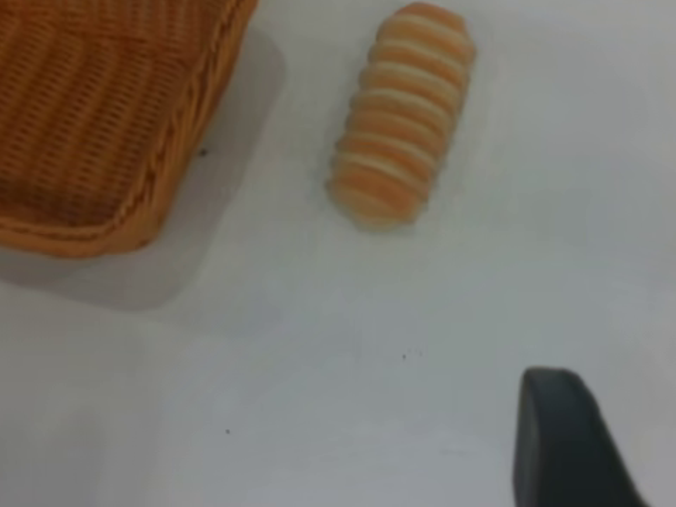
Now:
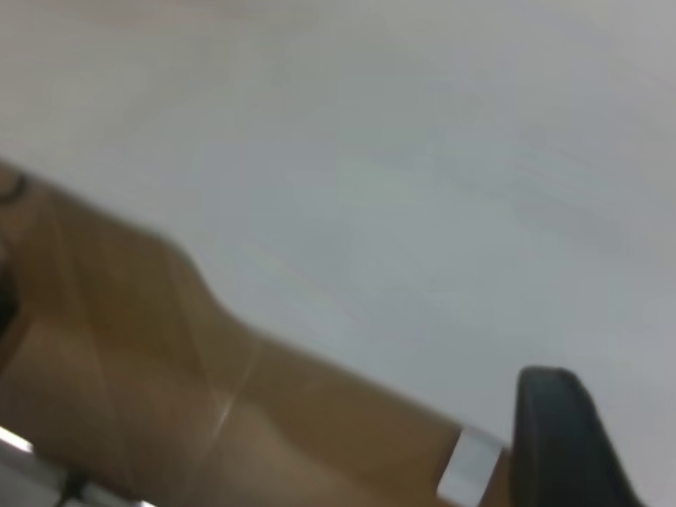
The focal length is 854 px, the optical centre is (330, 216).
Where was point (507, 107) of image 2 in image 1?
[493, 390]
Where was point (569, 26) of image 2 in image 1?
[540, 290]
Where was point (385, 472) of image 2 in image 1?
out of view
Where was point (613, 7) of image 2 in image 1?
[581, 263]
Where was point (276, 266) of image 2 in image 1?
out of view
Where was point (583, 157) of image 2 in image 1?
hidden
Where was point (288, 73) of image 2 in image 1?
[265, 389]
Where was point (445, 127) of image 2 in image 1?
[433, 422]
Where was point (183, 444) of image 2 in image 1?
out of view
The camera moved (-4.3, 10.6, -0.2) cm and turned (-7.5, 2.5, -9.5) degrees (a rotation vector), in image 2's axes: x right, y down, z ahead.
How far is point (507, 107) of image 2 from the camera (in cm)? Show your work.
Same point in image 1: (493, 390)
Lens distortion: small
Corrected for the turn = (493, 390) rotated by (7.5, -2.5, 9.5) degrees = (431, 296)
Parallax in y = 296 - 107 = 189 px
Pixels from centre = 296 - 216 = 80 px
Depth = (focal length × move down - pixels from centre × move ahead) / parallax = (854 × 10.6 - 80 × (-0.2)) / 189 = (9052.4 - (-16)) / 189 = 9068.4 / 189 = 48.0 cm
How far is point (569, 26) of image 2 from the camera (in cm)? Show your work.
Same point in image 1: (540, 290)
Lens distortion: small
Corrected for the turn = (540, 290) rotated by (7.5, -2.5, 9.5) degrees = (494, 208)
Parallax in y = 208 - 26 = 182 px
Pixels from centre = 208 - 216 = -8 px
Depth = (focal length × move down - pixels from centre × move ahead) / parallax = (854 × 10.6 - (-8) × (-0.2)) / 182 = (9052.4 - 1.6) / 182 = 9050.8 / 182 = 49.7 cm
